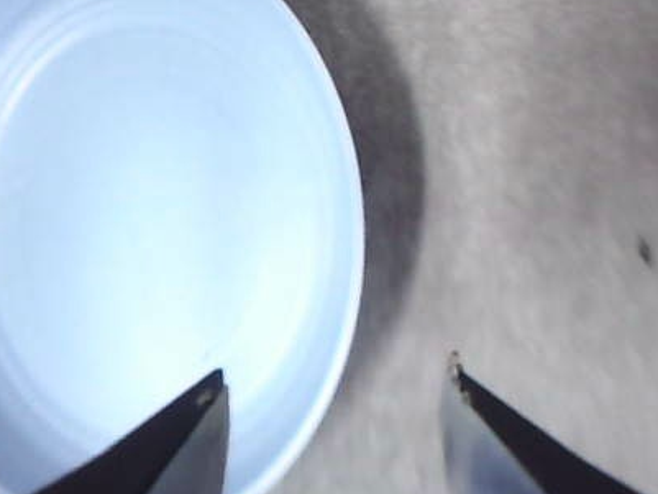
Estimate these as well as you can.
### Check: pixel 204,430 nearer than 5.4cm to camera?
Nope.

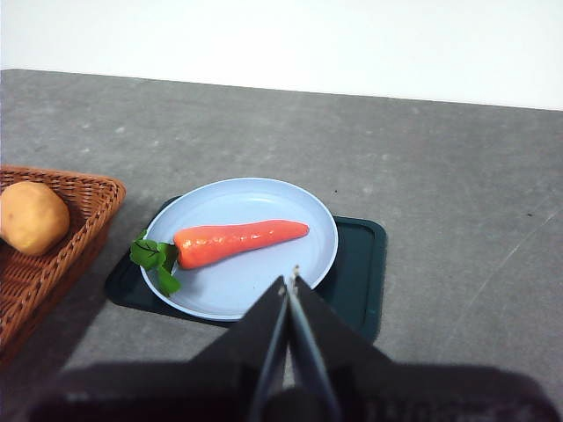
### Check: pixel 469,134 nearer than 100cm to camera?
Yep.

